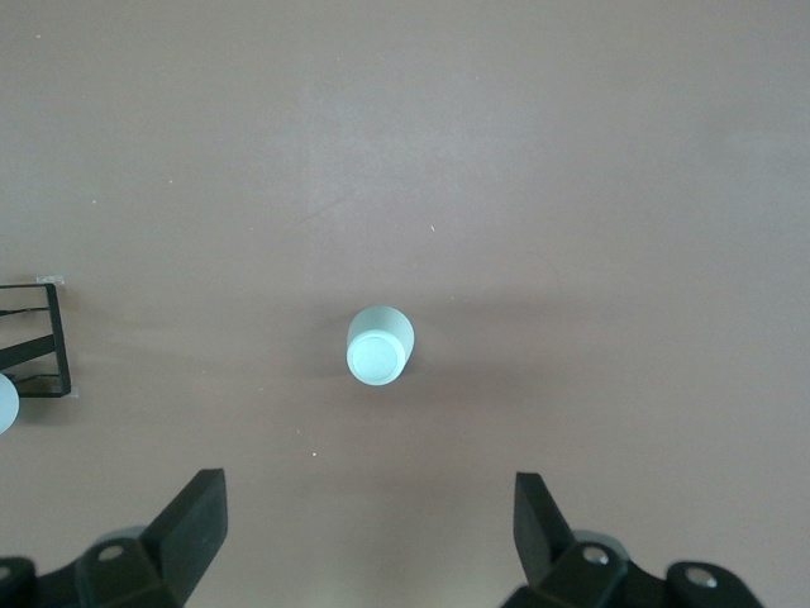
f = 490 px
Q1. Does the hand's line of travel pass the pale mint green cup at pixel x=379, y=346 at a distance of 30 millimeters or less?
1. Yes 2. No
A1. 1

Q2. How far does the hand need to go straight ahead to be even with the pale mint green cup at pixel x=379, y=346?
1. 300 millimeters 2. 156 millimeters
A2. 1

